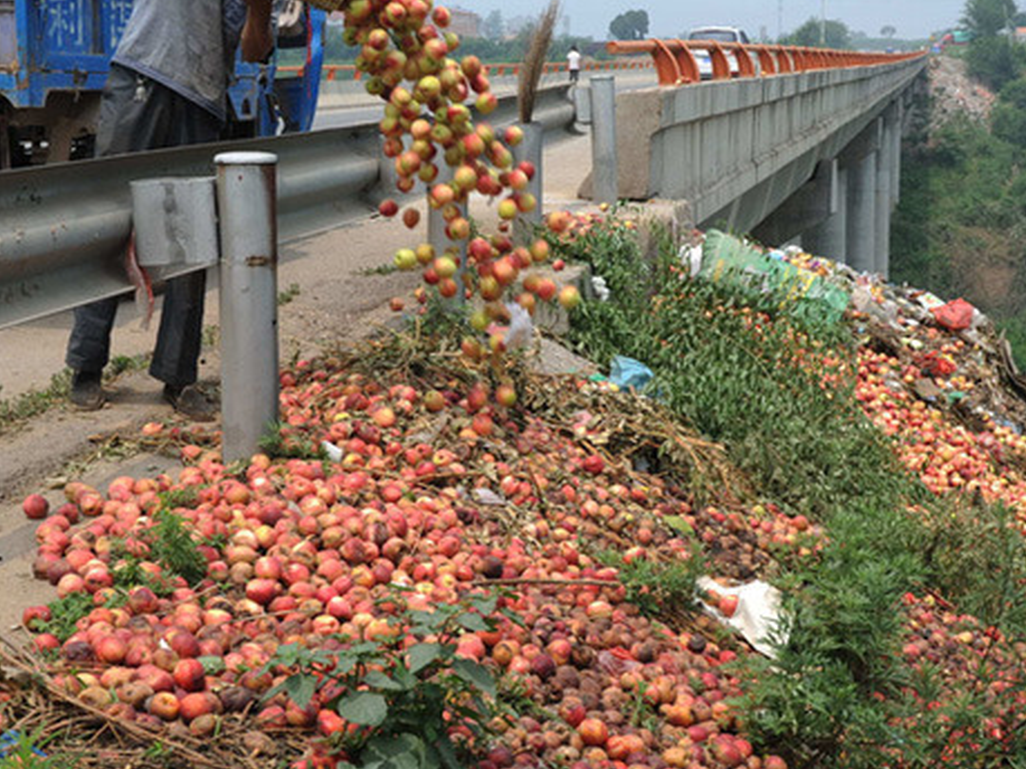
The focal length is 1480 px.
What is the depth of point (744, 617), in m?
3.94
